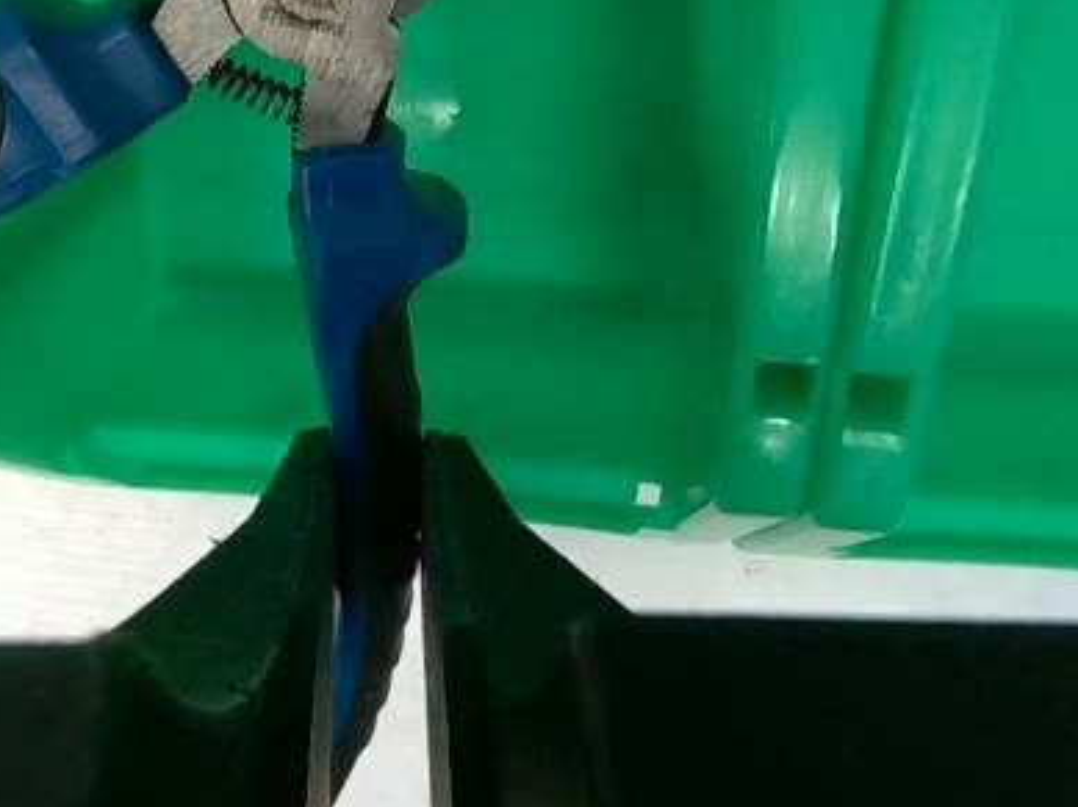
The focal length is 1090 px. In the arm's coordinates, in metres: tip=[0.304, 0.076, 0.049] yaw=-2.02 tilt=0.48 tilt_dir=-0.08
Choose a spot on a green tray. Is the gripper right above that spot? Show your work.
Green tray: pixel (1043, 31)
Where the gripper would land: (434, 300)
Offset right in the image: about 0.096 m
Offset up in the image: about 0.050 m
Image right, in the arm's axes = (cos(yaw), sin(yaw)) = (cos(-2.02), sin(-2.02)) = (-0.434, -0.901)
Image up, in the arm's axes = (-sin(yaw), cos(yaw)) = (0.901, -0.434)
Move = offset right * image right + offset up * image up = 0.096 * (-0.434, -0.901) + 0.050 * (0.901, -0.434) = (0.003, -0.108) m
Target = tip + move = (0.304, 0.076) + (0.003, -0.108) = (0.307, -0.032) m
Distance to move = sqrt(0.003^2 + (-0.108)^2) = 0.108 m
Lined up (within 0.02 m)? 0.108 >= 0.02, so no
